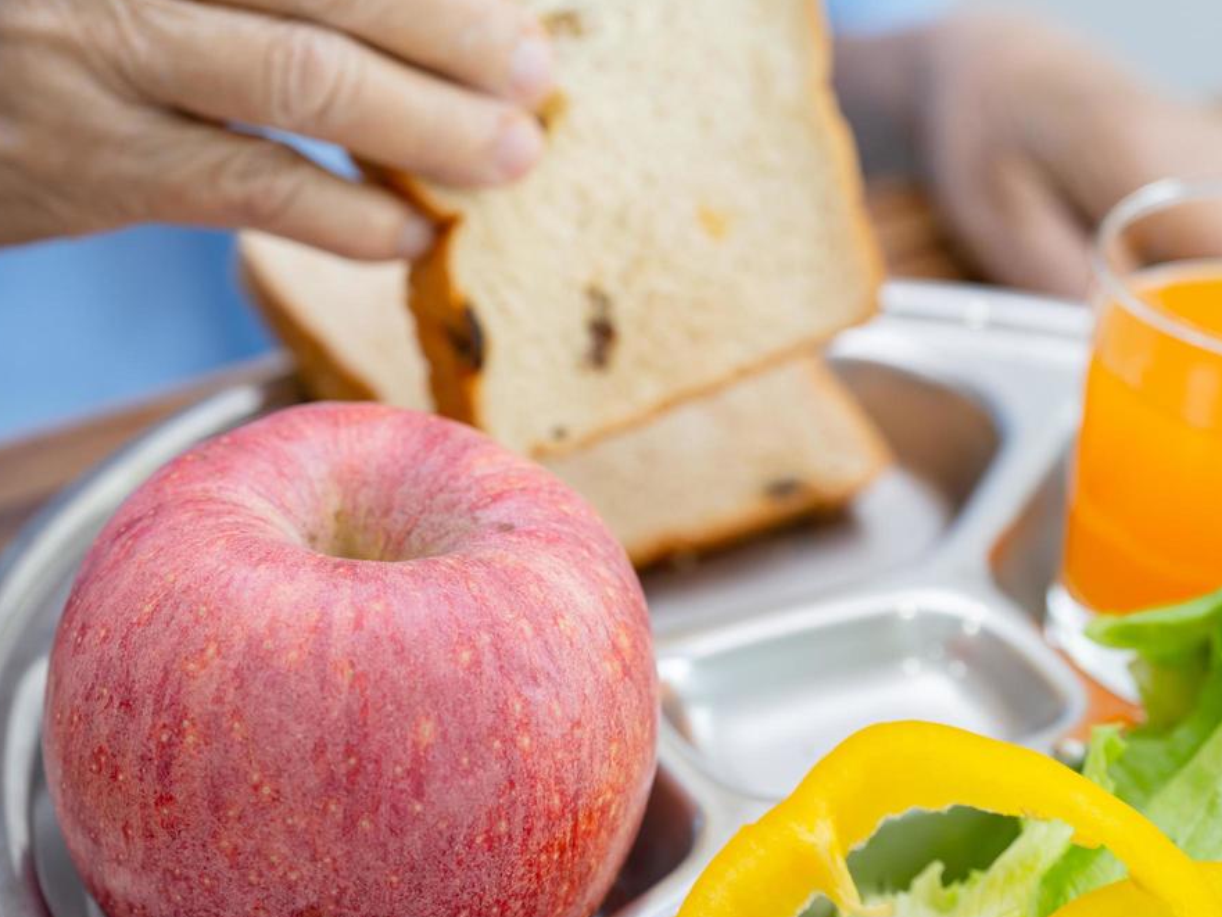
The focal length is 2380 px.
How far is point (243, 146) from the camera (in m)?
0.35
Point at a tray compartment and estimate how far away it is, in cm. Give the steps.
Position in the image: (856, 683)
Edge pixels: (665, 710), (1052, 658)
Size in the image = sqrt((1052 - 665)^2 + (710 - 658)^2) = 390 px
Physical size ≈ 6.0 cm
Depth = focal length * physical size / size in the image = 2380 * 6.0 / 390 = 36.6 cm
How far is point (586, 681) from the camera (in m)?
0.29
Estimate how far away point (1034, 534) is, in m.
0.40
